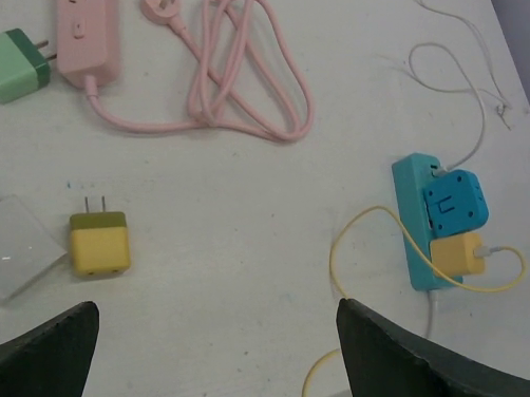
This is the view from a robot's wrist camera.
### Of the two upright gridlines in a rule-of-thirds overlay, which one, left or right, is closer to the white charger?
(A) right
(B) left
B

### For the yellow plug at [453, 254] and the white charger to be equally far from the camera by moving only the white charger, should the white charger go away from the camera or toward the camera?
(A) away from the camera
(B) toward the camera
A

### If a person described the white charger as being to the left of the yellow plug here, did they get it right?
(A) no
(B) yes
B

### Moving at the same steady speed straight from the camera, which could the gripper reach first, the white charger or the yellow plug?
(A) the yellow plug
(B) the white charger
B

